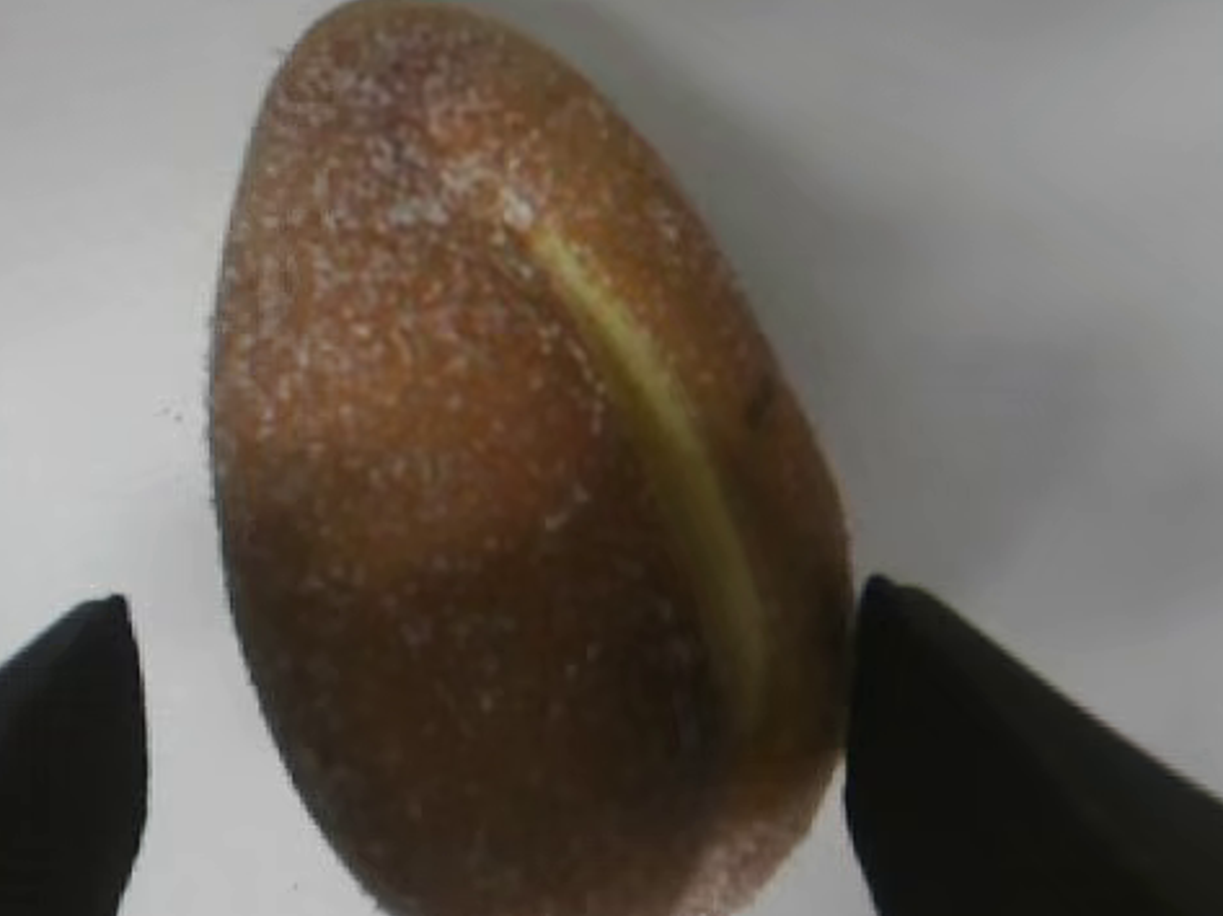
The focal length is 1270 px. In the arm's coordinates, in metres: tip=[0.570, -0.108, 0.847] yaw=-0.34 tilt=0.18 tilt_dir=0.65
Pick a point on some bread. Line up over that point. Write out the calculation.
Bread: at (505, 536)
Going straight down, the gripper lands at: (498, 677)
Error right in the picture ≈ 0.000 m
Error up in the picture ≈ 0.015 m
Picture right, in the arm's axes = (cos(yaw), sin(yaw)) = (cos(-0.34), sin(-0.34)) = (0.943, -0.333)
Picture up, in the arm's axes = (-sin(yaw), cos(yaw)) = (0.333, 0.943)
Move = error right × picture right + error up × picture up = 0.000 × (0.943, -0.333) + 0.015 × (0.333, 0.943) = (0.005, 0.014) m
Goal = tip + move = (0.570, -0.108) + (0.005, 0.014) = (0.575, -0.094) m
Distance to move = √(0.005² + 0.014²) = 0.015 m
Lined up already (within 0.02 m)? 0.015 < 0.02, so yes
